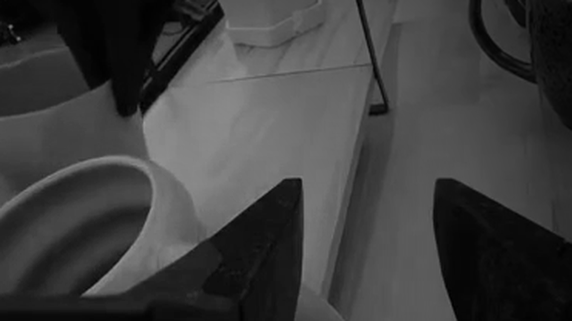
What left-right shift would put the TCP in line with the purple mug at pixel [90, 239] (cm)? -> left 10.6cm
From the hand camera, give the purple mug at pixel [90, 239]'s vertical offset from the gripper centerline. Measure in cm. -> down 5.6cm
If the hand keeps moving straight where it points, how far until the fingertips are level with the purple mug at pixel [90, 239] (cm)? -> 7.1cm
